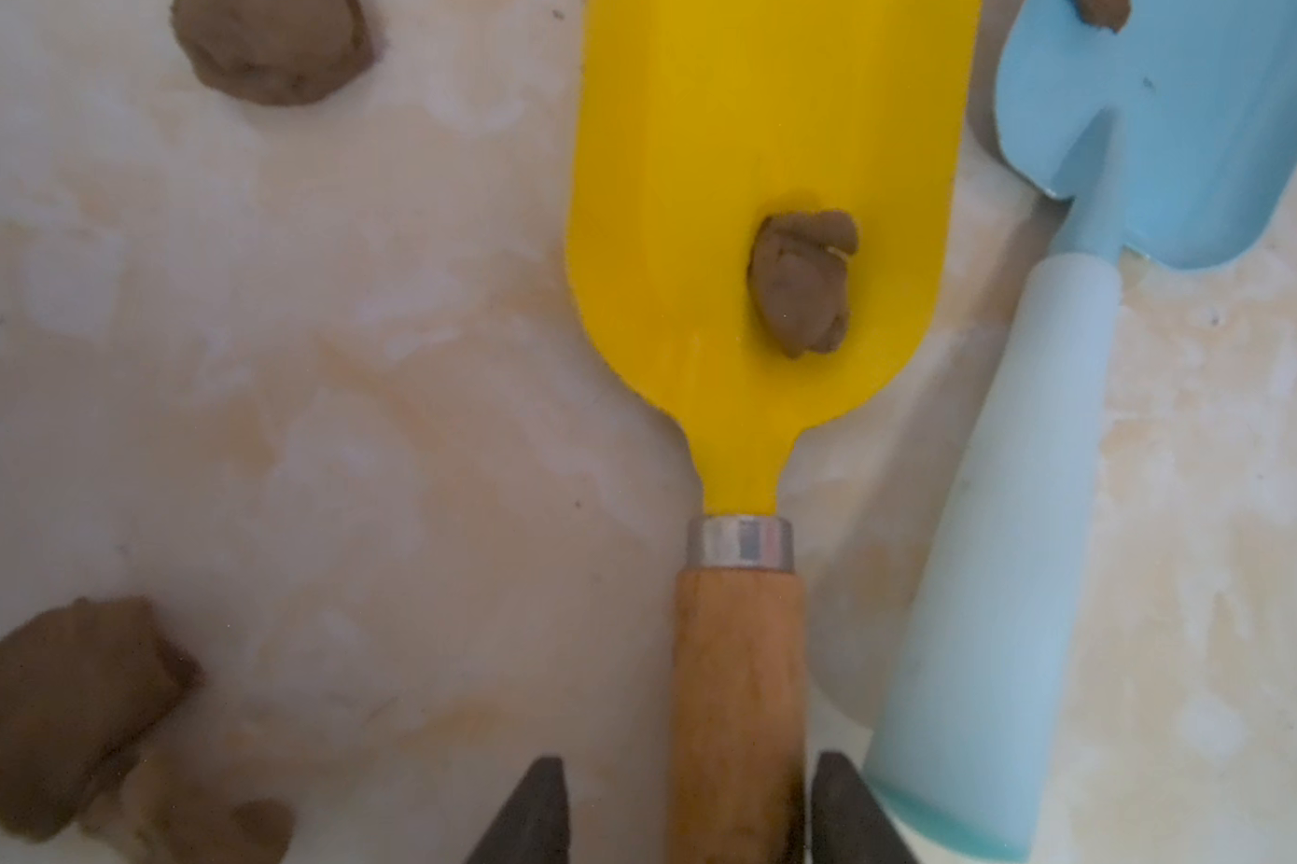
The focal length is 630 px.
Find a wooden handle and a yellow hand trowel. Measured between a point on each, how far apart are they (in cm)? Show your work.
Wooden handle: at (735, 655), depth ≈ 9.4 cm
Yellow hand trowel: at (771, 123), depth ≈ 11.1 cm
Difference in the image plane ≈ 8.3 cm
Depth difference = 11.1 - 9.4 = 1.7 cm
Distance = sqrt(difference in the image plane^2 + depth difference^2) = sqrt(8.3^2 + 1.7^2) = 8.5 cm
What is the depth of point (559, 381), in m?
0.116
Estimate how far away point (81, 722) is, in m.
0.091
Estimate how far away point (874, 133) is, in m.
0.115
